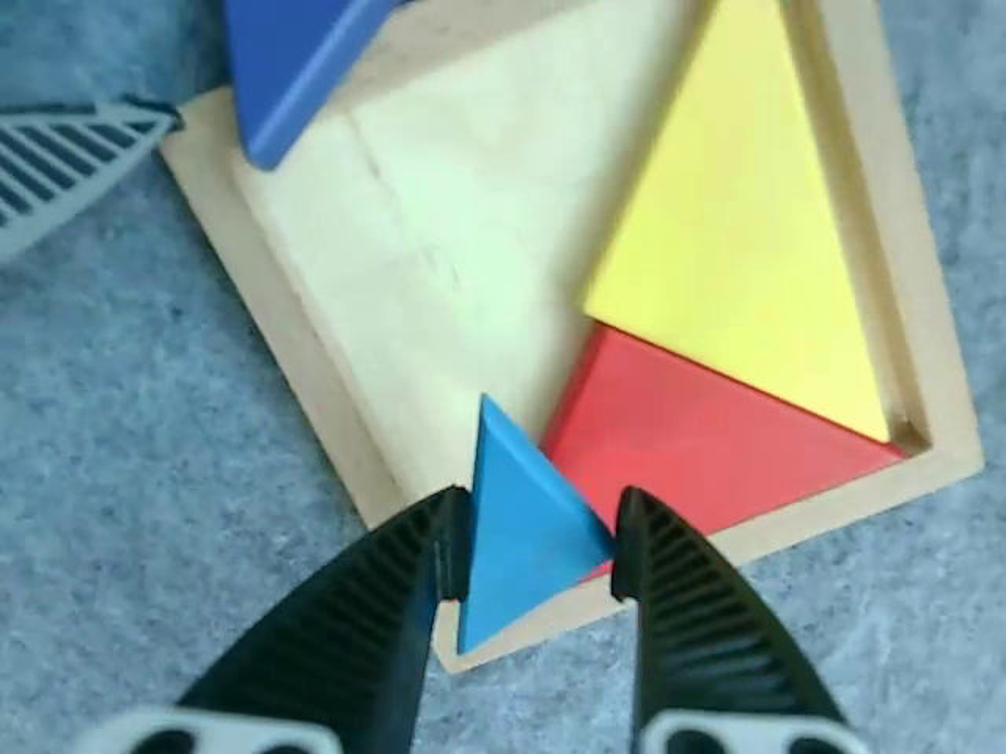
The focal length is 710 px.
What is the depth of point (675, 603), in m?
0.09
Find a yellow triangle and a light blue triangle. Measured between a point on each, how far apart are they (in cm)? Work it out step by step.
Yellow triangle: at (739, 236), depth: about 12.7 cm
Light blue triangle: at (519, 542), depth: about 11.2 cm
Difference in the image plane: about 6.5 cm
Depth difference = 12.7 - 11.2 = 1.5 cm
Total distance = sqrt(difference in the image plane^2 + depth difference^2) = sqrt(6.5^2 + 1.5^2) = 6.7 cm
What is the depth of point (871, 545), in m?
0.16
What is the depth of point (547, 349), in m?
0.14
